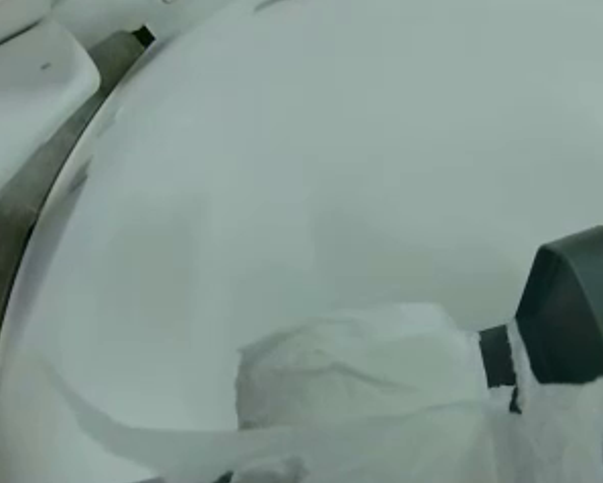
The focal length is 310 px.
The estimated depth of the point at (405, 252) from the camera is 0.200 m.
Out of the point at (128, 467) and the point at (364, 120), the one further from the camera is the point at (364, 120).
The range from the camera to the point at (465, 41) is 0.317 m.
The depth of the point at (141, 167) is 0.537 m.
Seen from the camera, of the point at (159, 366) and the point at (563, 222) the further one is the point at (159, 366).
